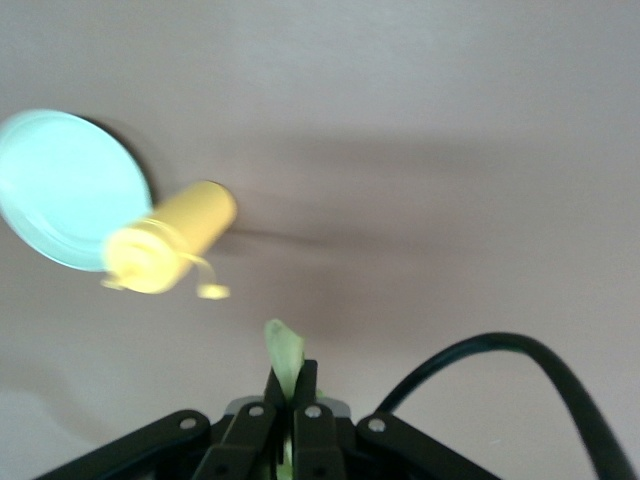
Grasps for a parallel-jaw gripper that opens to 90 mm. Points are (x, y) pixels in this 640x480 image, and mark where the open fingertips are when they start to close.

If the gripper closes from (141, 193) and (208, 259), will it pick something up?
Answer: No

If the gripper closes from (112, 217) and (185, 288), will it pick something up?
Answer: Yes

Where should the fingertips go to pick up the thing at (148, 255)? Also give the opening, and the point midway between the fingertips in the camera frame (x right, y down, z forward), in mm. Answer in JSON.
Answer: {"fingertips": [[115, 217], [183, 287]], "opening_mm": 83, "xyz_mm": [-152, 10, 341]}

